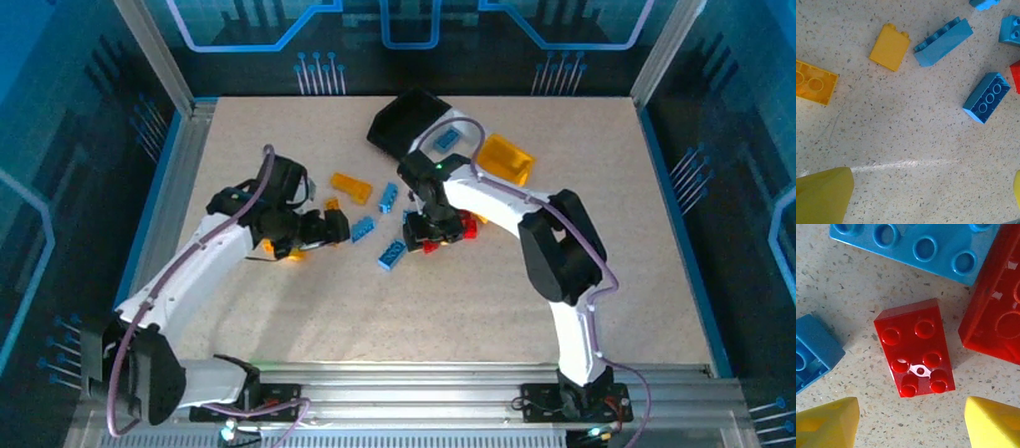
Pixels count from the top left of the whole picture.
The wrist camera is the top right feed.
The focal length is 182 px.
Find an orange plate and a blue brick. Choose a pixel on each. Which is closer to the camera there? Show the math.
Orange plate: pixel (804, 86), depth ≈ 16.5 cm
Blue brick: pixel (986, 97), depth ≈ 23.5 cm
Compare the depths: 16.5 < 23.5
Closer to the camera: orange plate
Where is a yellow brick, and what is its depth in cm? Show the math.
Location: (889, 46)
Opposite edges: (882, 65), (898, 31)
Size in the image = sqrt((898 - 882)^2 + (65 - 31)^2) = 38 px
True size ≈ 3.9 cm
Distance = focal length * true size / size in the image = 182 * 3.9 / 38 = 18.7 cm
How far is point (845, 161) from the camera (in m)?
0.21
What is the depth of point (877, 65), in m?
0.20
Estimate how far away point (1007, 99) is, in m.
0.28
